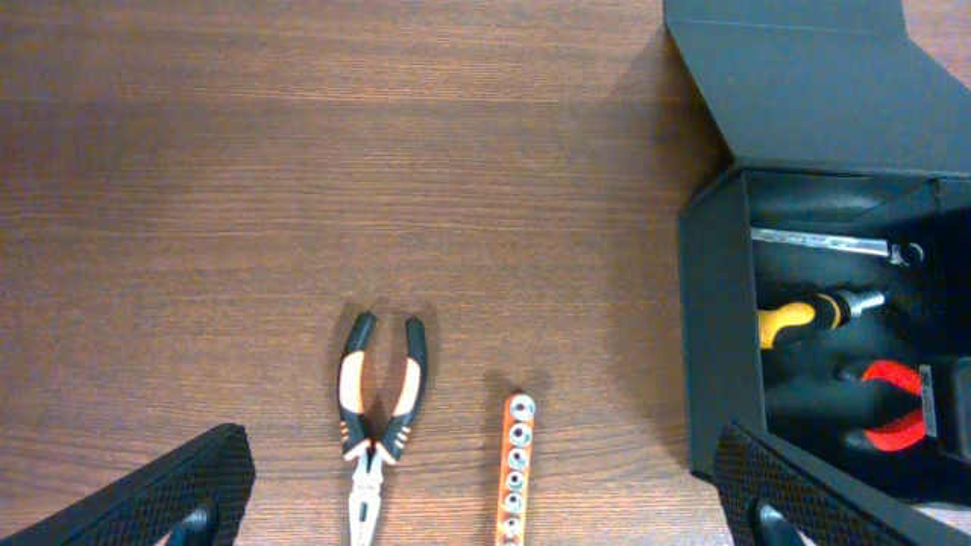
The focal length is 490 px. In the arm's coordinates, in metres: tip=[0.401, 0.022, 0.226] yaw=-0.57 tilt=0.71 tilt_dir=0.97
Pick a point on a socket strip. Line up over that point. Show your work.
Socket strip: pixel (521, 407)
Where the gripper would land: (474, 413)
Offset right in the image ≈ 0.029 m
Offset up in the image ≈ 0.004 m
Image right, in the arm's axes = (cos(yaw), sin(yaw)) = (cos(-0.57), sin(-0.57)) = (0.842, -0.540)
Image up, in the arm's axes = (-sin(yaw), cos(yaw)) = (0.540, 0.842)
Move = offset right × image right + offset up × image up = 0.029 × (0.842, -0.540) + 0.004 × (0.540, 0.842) = (0.027, -0.012) m
New position = tip + move = (0.401, 0.022) + (0.027, -0.012) = (0.428, 0.010) m
Length of the move = √(0.027² + (-0.012)²) = 0.030 m
Lined up before the move (within 0.02 m)? 0.030 ≥ 0.02, so no
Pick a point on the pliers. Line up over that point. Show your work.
Pliers: pixel (372, 452)
Where the gripper would land: (474, 413)
Offset right in the image ≈ -0.063 m
Offset up in the image ≈ -0.024 m
Image right, in the arm's axes = (cos(yaw), sin(yaw)) = (cos(-0.57), sin(-0.57)) = (0.842, -0.540)
Image up, in the arm's axes = (-sin(yaw), cos(yaw)) = (0.540, 0.842)
Move = offset right × image right + offset up × image up = -0.063 × (0.842, -0.540) + (-0.024) × (0.540, 0.842) = (-0.066, 0.014) m
New position = tip + move = (0.401, 0.022) + (-0.066, 0.014) = (0.335, 0.036) m
Length of the move = √((-0.066)² + 0.014²) = 0.067 m
Lined up before the move (within 0.02 m)? 0.067 ≥ 0.02, so no
